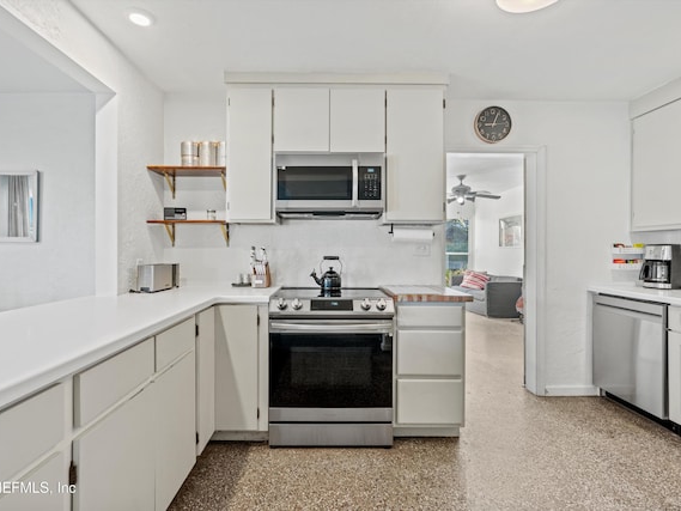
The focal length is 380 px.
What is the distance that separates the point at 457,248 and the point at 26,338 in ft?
29.3

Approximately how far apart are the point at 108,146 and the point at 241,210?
91cm

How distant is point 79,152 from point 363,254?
2353mm

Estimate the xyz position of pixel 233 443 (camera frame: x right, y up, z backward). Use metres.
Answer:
(-0.67, -1.18, -2.37)

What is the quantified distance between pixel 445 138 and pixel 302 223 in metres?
1.37

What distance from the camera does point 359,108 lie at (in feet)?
8.90

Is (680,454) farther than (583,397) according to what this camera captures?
No

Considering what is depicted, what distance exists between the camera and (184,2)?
191 cm

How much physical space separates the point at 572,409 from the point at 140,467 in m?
2.95

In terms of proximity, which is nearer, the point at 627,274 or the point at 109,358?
the point at 109,358

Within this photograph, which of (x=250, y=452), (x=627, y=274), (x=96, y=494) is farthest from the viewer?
(x=627, y=274)

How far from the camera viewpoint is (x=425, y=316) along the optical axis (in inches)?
96.1

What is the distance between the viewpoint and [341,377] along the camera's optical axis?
7.64 ft

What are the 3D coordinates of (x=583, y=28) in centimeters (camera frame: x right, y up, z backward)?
(135, 127, -217)

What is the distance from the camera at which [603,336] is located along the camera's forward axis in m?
3.08

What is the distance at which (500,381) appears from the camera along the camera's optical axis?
139 inches

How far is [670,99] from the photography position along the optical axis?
9.40ft

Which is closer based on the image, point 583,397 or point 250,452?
point 250,452

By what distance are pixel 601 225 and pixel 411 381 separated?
218cm

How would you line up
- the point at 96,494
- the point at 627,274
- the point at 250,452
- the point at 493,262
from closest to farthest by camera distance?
the point at 96,494
the point at 250,452
the point at 627,274
the point at 493,262

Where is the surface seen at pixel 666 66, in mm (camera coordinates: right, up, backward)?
(2184, 1271, -2633)

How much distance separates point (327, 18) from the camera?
2.05 m

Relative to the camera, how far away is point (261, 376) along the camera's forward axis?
91.7 inches
